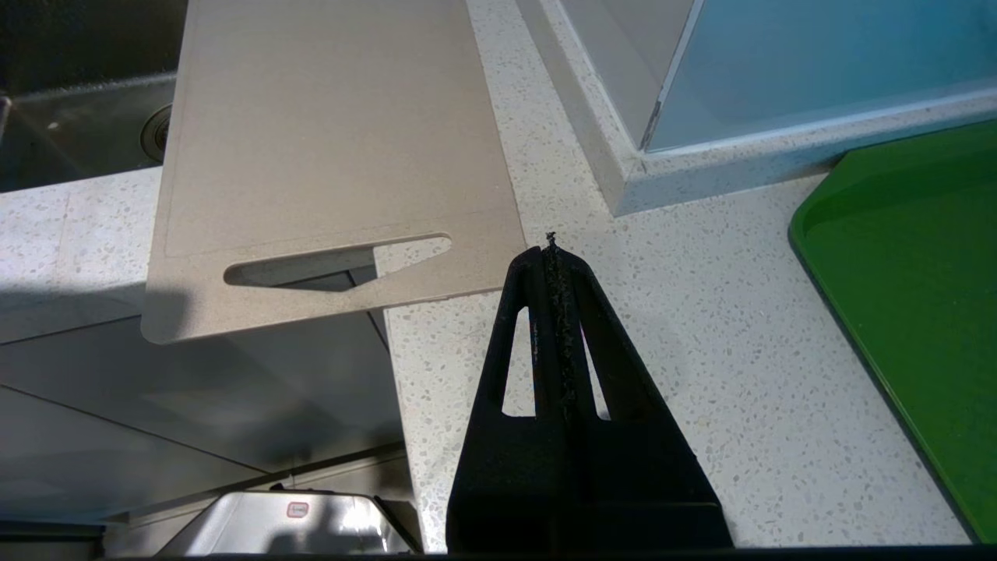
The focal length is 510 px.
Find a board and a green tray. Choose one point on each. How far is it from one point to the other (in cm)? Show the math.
Board: pixel (326, 147), depth: about 39.0 cm
Green tray: pixel (919, 296), depth: about 34.8 cm
Difference across the image: about 44.3 cm
Depth difference = 39.0 - 34.8 = 4.2 cm
Total distance = sqrt(difference across the image^2 + depth difference^2) = sqrt(44.3^2 + 4.2^2) = 44.5 cm
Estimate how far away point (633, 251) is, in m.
0.357
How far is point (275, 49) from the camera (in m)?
0.439
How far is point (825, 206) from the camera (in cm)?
36.9
